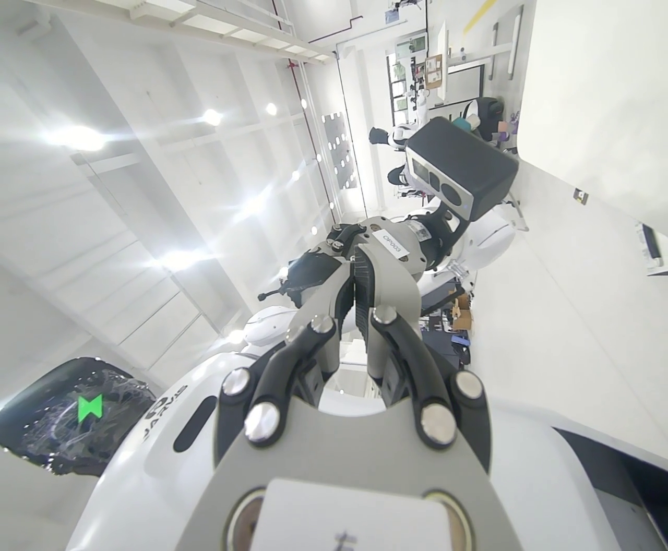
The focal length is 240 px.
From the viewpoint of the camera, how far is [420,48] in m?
4.987

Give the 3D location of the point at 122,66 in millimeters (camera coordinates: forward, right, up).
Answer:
(3097, -3096, 2556)

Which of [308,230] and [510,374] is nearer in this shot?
[510,374]

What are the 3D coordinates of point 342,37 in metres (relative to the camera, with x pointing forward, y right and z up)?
(5.432, -0.279, 5.131)

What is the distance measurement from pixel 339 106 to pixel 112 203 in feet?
17.569

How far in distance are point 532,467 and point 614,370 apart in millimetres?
1455

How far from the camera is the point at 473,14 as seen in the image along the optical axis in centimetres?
310.7

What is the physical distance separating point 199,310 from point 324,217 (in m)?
4.108

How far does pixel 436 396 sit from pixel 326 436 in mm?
29

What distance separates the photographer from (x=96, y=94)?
2.956m

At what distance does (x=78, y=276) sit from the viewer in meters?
3.040

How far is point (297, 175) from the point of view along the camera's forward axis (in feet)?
19.484

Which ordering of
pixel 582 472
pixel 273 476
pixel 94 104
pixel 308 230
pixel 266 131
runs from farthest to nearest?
pixel 308 230, pixel 266 131, pixel 94 104, pixel 582 472, pixel 273 476

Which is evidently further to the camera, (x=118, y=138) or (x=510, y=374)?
(x=118, y=138)

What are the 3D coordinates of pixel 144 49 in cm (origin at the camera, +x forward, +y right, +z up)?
(328.9, -296.7, 295.7)

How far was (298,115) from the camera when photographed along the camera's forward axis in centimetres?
589.7

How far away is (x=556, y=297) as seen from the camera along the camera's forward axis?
5.319 ft

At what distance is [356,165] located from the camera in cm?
689.9

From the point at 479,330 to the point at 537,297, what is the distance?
206.8 centimetres

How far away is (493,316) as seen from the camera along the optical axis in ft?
9.808

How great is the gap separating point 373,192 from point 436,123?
23.858 feet

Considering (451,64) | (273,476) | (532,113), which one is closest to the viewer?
(273,476)

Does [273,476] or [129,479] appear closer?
[273,476]
